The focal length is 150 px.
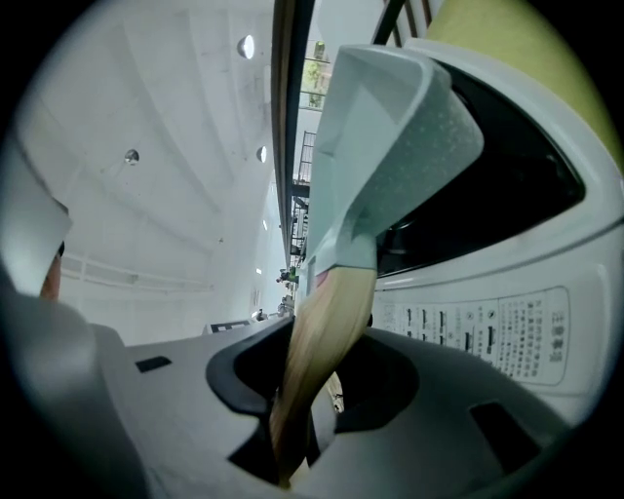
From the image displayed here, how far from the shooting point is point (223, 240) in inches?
200.45

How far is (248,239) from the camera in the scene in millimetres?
5551

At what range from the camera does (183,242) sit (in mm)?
3318

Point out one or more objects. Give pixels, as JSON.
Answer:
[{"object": "handle", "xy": [322, 342]}, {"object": "pan", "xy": [390, 137]}]

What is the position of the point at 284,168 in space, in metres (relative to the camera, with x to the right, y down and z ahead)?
(-0.119, -0.330, 0.558)

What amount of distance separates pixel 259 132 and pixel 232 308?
26.835ft

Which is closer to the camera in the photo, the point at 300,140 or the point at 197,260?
the point at 197,260

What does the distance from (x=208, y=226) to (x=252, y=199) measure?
2139mm

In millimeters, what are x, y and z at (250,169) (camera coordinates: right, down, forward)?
(-2845, -3576, 5893)

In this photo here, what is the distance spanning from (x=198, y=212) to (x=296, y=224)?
13.303 feet

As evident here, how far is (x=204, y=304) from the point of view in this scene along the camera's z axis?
425.4 centimetres

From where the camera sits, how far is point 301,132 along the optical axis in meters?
6.34

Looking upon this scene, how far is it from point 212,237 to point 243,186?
2.50 metres

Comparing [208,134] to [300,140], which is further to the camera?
[300,140]

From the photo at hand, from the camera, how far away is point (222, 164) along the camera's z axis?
4601 mm

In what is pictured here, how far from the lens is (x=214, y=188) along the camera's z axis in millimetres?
4476

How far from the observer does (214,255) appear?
4865 mm

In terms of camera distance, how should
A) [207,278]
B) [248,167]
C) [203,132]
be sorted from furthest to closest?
[248,167] → [207,278] → [203,132]
